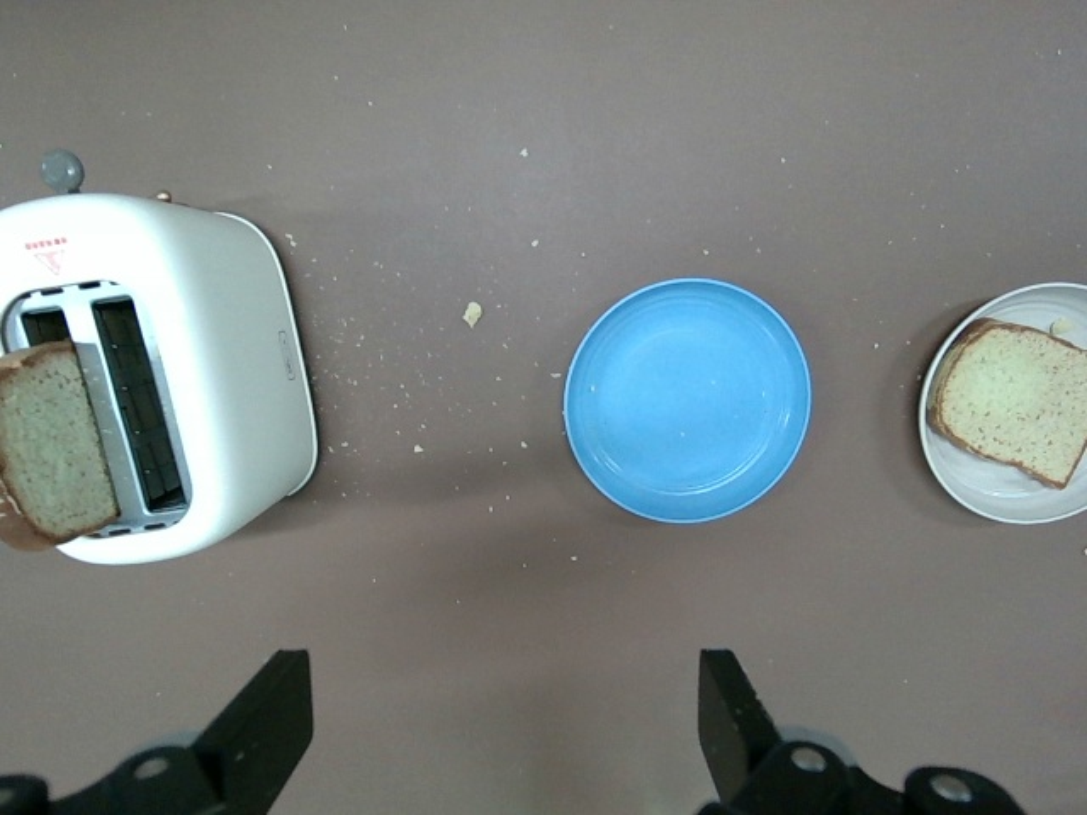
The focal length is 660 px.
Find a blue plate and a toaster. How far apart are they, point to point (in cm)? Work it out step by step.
Blue plate: pixel (688, 382), depth ~ 54.4 cm
Toaster: pixel (167, 292), depth ~ 37.6 cm
Gap in the image plane ~ 33.8 cm
Depth gap = 54.4 - 37.6 = 16.8 cm
Total distance = sqrt(gap in the image plane**2 + depth gap**2) = sqrt(33.8**2 + 16.8**2) = 37.7 cm
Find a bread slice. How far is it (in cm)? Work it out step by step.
Location: (58, 496)
Edge pixels: (14, 353), (64, 540)
Size in pixels = sqrt((64 - 14)**2 + (540 - 353)**2) = 194 px
Actual size ~ 10.3 cm
Distance from the camera = focal length * actual size / size in pixels = 660 * 10.3 / 194 = 35.0 cm
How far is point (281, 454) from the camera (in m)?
0.473
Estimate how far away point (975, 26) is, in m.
0.502
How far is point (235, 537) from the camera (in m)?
0.569
